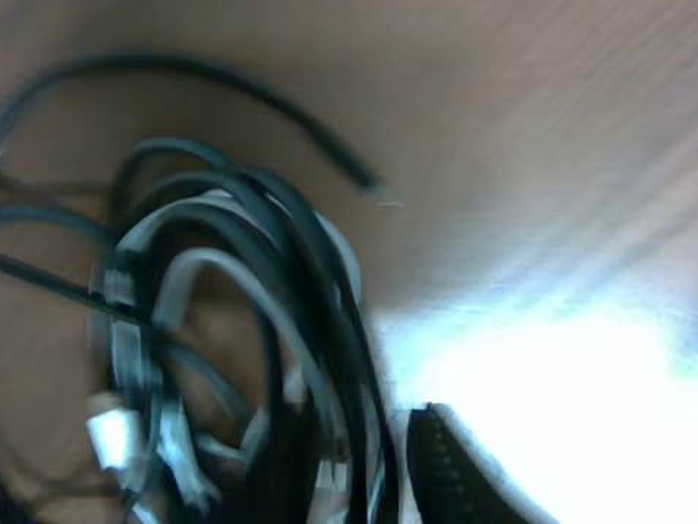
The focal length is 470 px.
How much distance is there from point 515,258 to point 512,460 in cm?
6.9

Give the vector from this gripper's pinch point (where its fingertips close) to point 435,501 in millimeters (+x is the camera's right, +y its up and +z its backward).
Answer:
(10, -1, 27)

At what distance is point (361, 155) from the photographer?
0.489 ft

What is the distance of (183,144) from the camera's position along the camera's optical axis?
0.507ft

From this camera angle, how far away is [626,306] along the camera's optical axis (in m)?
0.146

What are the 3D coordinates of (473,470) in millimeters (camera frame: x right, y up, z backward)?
(18, -30, -66)

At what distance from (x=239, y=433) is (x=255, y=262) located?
5.8 cm

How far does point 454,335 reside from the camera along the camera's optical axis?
153 millimetres

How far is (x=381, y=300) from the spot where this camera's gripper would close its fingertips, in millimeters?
63

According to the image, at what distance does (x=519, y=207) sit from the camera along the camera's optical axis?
146 millimetres

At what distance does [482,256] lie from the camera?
149mm

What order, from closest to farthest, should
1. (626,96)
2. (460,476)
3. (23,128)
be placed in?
(460,476) → (626,96) → (23,128)

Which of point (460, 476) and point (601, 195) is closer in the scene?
point (460, 476)

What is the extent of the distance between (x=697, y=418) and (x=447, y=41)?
145 mm

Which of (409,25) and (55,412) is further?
(55,412)

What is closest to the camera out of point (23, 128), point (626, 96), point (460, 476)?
point (460, 476)

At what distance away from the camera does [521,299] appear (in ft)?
0.490

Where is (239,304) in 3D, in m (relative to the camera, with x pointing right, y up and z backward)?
(-0.035, -0.014, -0.153)

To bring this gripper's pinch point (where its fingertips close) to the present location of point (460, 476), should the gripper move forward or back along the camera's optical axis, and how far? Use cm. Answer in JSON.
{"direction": "back", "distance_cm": 3.0}

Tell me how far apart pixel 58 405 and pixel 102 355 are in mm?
26

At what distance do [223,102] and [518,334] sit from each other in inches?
4.74

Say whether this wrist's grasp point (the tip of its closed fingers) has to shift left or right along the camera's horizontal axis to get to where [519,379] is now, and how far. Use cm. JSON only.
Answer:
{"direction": "right", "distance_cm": 5.4}

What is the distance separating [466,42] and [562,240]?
68 mm

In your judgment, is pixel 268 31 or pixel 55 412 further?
pixel 55 412

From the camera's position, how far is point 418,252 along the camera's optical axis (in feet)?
0.496

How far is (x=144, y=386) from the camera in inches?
5.98

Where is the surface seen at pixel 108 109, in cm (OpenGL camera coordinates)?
(-7.8, 5.0, -15.6)
